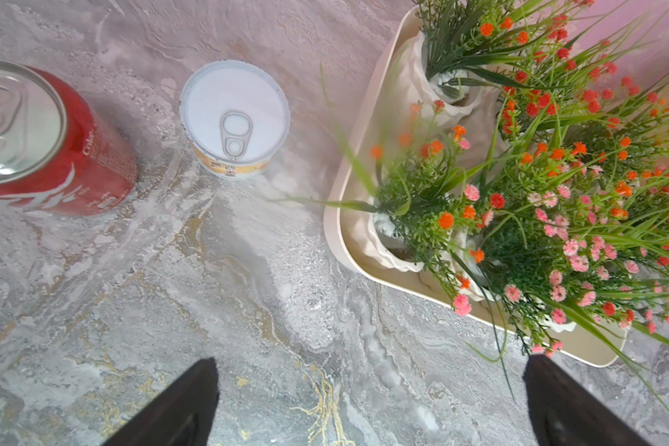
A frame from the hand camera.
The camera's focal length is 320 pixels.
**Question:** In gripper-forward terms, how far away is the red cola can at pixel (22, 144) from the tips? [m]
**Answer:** 0.075

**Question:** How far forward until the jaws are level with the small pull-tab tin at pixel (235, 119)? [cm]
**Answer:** 16.9

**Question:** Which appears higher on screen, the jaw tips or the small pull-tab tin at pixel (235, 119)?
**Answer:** the small pull-tab tin at pixel (235, 119)

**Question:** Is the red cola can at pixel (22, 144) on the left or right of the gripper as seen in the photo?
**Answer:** left

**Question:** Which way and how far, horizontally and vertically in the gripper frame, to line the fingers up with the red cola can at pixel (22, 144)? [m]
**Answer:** 0.159 to the left / 0.041 up

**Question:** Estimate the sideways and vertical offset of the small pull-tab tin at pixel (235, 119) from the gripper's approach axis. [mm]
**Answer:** 101 to the left / 27 up

